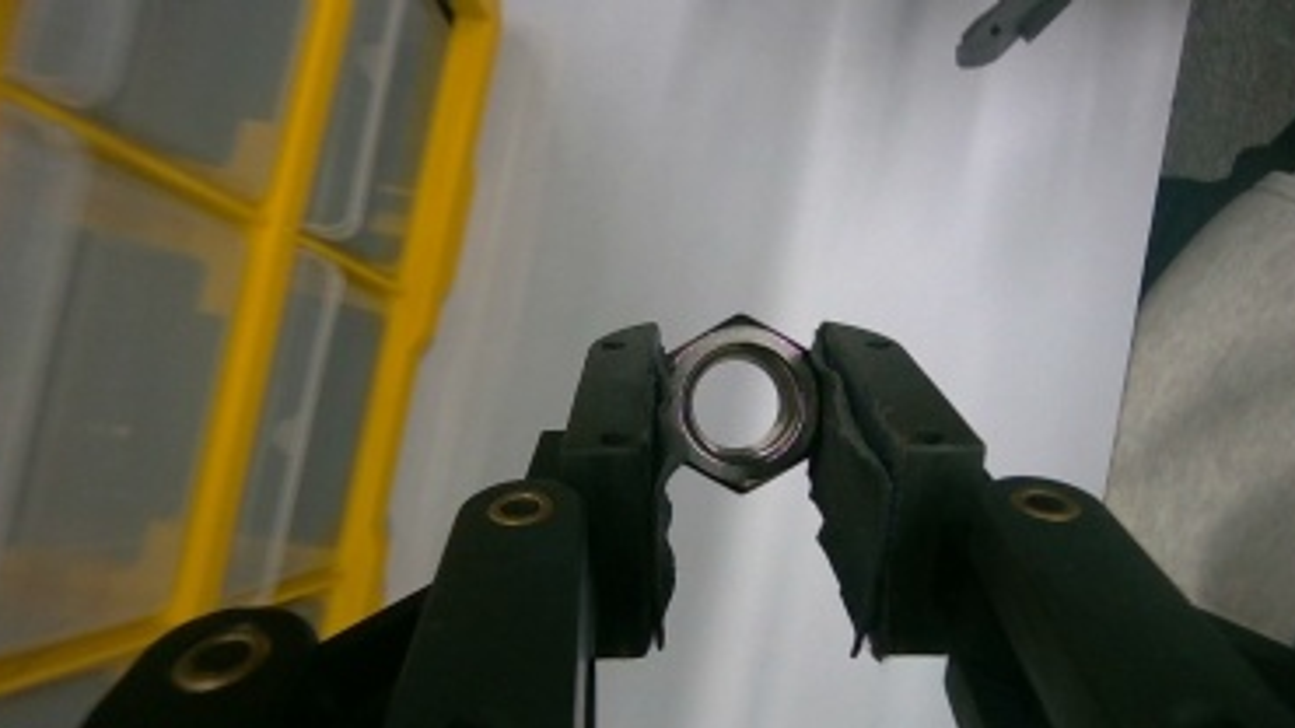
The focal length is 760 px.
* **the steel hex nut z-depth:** 99 millimetres
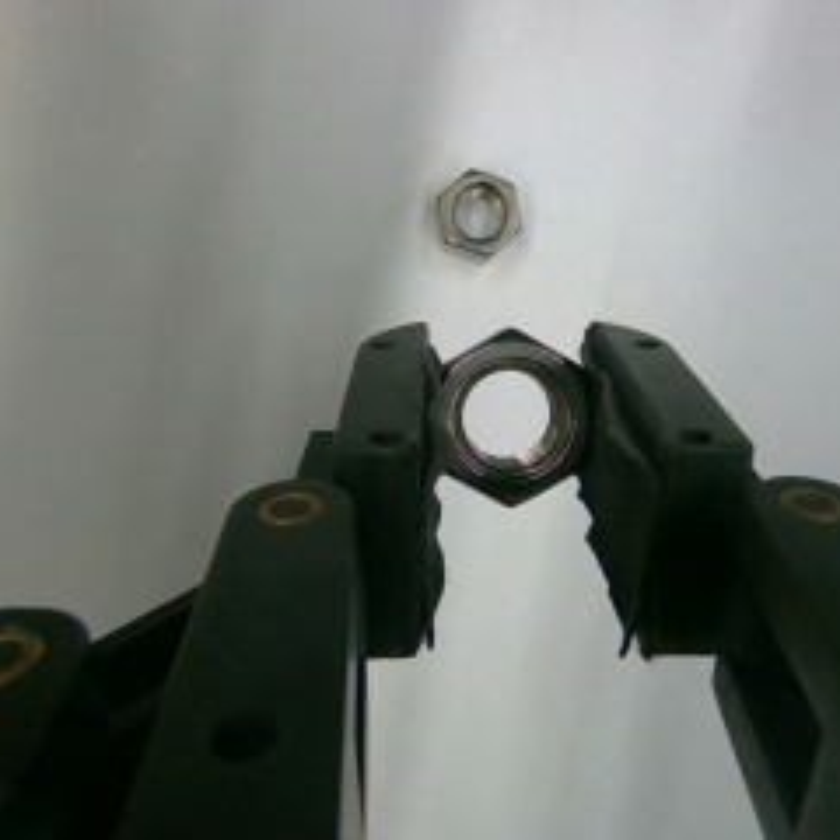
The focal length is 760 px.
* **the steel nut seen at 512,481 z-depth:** 102 millimetres
